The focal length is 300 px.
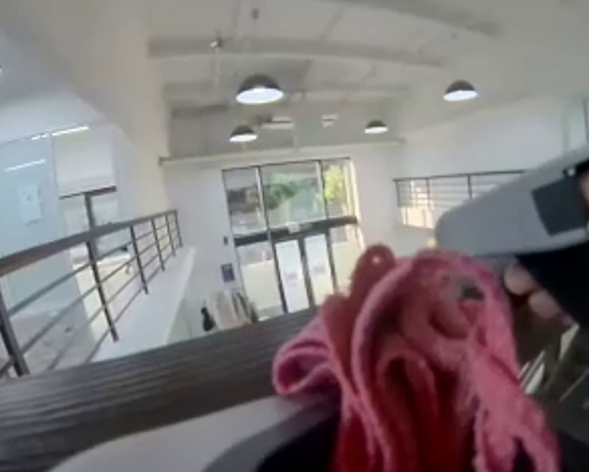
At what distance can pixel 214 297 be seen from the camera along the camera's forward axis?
7.292 m

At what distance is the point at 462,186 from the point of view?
18.963ft

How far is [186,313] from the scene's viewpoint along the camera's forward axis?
7.281m

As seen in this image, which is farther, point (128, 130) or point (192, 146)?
point (192, 146)

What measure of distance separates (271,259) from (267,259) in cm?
10.8

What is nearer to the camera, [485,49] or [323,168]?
[485,49]

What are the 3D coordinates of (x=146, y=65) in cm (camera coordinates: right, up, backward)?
(-235.9, 248.4, -431.9)

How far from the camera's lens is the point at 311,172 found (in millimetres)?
8127

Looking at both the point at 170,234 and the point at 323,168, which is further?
the point at 323,168

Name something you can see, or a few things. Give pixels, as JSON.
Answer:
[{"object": "crumpled red cloth", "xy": [424, 396]}]

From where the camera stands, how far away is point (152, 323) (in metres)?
2.927

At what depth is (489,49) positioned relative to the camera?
4.183m

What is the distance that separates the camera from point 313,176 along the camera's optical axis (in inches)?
321.31

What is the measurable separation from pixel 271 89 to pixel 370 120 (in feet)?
14.758

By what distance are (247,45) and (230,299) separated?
532.1cm

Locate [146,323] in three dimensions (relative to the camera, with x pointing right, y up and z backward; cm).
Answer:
(-140.7, -79.6, -284.5)

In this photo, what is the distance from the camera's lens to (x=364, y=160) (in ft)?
26.261

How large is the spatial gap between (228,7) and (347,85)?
11.481ft
